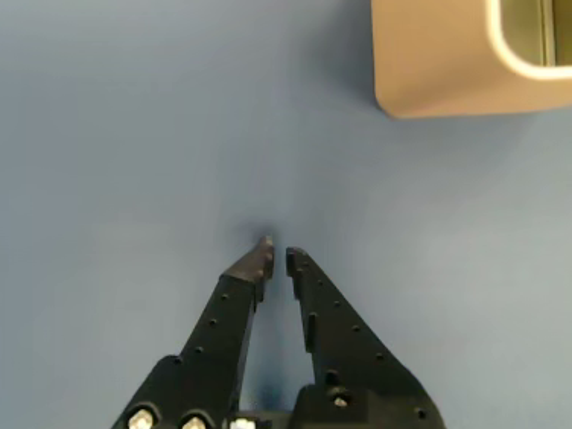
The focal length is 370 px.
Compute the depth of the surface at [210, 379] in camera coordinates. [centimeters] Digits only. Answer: 9
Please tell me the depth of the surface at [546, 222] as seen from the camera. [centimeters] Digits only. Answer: 17
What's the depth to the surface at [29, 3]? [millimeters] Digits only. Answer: 149
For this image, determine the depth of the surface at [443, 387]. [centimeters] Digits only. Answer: 17
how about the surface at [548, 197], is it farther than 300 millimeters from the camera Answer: no
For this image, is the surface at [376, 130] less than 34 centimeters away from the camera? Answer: yes
